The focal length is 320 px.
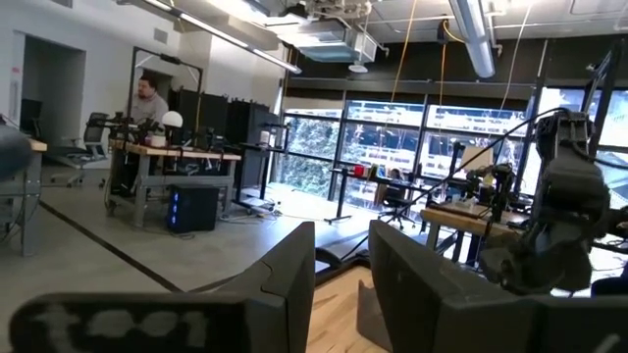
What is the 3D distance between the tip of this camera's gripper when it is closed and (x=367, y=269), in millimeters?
735

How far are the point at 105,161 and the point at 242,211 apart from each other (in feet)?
7.105

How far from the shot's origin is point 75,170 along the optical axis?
4.746 m

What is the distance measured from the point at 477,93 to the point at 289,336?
197.07 inches

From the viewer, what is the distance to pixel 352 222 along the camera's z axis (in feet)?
15.424

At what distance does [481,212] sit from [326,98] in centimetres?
393.6

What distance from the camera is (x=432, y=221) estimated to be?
194.6cm

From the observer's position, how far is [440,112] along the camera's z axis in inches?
181.01

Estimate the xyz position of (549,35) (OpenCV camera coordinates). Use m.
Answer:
(3.005, -1.847, 4.032)

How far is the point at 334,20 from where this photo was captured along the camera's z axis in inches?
182.56

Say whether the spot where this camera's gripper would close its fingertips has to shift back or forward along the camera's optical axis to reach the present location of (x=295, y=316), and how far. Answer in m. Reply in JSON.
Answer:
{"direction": "back", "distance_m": 0.047}

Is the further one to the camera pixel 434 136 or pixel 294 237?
pixel 434 136

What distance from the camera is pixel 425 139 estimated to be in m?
4.642

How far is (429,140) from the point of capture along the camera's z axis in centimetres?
461.4

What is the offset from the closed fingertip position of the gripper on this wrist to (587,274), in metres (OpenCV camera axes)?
(0.327, 0.098, 0.280)

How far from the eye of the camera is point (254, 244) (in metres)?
3.311

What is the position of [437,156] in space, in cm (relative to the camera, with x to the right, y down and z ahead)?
(172.8, -33.0, 452.2)

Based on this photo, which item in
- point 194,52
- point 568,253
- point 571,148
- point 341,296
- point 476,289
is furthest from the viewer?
point 194,52

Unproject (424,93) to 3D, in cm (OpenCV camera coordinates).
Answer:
(162.7, -129.1, 475.6)

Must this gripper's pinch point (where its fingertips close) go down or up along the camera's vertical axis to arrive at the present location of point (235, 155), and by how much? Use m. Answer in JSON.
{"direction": "up", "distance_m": 0.316}

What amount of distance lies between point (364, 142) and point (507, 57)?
2.264 metres

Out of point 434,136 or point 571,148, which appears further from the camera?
point 434,136

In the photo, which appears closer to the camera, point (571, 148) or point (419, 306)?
point (419, 306)

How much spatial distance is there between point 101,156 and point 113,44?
1.667 m

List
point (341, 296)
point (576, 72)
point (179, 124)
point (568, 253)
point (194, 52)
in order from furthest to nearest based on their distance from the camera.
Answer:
point (194, 52) → point (576, 72) → point (179, 124) → point (341, 296) → point (568, 253)

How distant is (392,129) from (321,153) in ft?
4.190

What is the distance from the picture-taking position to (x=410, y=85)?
15.989ft
